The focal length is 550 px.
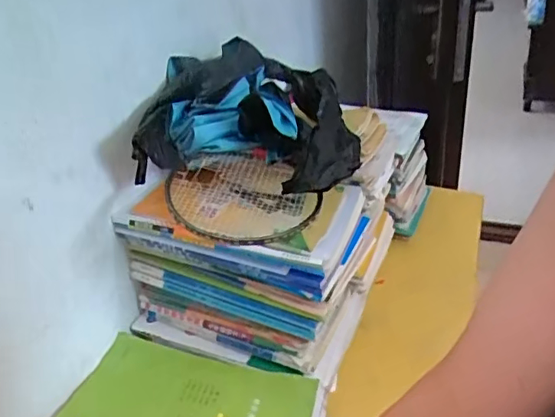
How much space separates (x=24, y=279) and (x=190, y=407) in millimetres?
258

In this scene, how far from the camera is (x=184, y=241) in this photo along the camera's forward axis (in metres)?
0.721

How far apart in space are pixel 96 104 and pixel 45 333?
41.7 centimetres

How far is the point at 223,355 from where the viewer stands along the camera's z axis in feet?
2.486

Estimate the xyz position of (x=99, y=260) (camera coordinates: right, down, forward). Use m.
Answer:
(-0.236, 0.069, 0.720)

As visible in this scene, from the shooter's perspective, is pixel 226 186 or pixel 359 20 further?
pixel 359 20

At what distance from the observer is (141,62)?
31.33 inches

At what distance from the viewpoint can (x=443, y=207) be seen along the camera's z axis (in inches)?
51.36

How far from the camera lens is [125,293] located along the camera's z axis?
78.1 cm

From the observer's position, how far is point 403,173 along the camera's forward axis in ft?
3.492

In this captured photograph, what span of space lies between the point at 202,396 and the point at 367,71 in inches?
64.79

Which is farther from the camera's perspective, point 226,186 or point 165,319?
point 165,319

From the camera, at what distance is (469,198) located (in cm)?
131.3

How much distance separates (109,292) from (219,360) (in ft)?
0.581

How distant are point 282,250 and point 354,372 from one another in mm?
285

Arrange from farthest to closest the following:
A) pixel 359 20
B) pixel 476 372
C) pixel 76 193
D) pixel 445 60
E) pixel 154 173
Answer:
pixel 359 20 > pixel 445 60 > pixel 154 173 > pixel 76 193 > pixel 476 372

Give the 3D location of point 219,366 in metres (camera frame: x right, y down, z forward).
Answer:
(-0.078, 0.212, 0.738)

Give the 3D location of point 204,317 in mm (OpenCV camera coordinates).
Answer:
(-102, 153, 771)

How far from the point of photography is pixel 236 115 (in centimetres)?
80.9

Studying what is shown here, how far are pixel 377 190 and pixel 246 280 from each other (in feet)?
0.927

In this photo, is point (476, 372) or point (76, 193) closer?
point (476, 372)

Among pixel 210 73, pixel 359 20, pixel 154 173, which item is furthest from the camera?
pixel 359 20

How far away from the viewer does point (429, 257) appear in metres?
1.337
